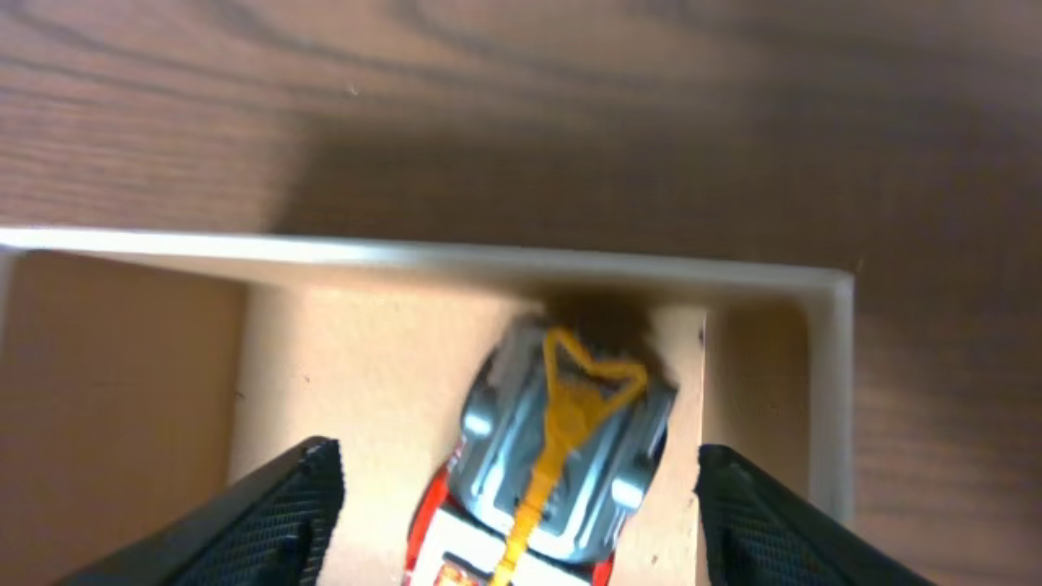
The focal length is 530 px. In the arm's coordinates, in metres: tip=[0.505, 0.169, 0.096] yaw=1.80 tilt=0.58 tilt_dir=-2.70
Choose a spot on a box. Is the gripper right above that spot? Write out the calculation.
Box: at (204, 347)
Going straight down, the gripper lands at: (529, 461)
Offset right in the picture ≈ -0.125 m
Offset up in the picture ≈ 0.026 m
Picture right, in the arm's axes = (cos(yaw), sin(yaw)) = (cos(1.80), sin(1.80)) = (-0.227, 0.974)
Picture up, in the arm's axes = (-sin(yaw), cos(yaw)) = (-0.974, -0.227)
Move = offset right · picture right + offset up · picture up = -0.125 · (-0.227, 0.974) + 0.026 · (-0.974, -0.227) = (0.003, -0.128) m
New position = tip + move = (0.505, 0.169) + (0.003, -0.128) = (0.508, 0.041) m
Distance to move = √(0.003² + (-0.128)²) = 0.128 m
Lined up (within 0.02 m)? 0.128 ≥ 0.02, so no
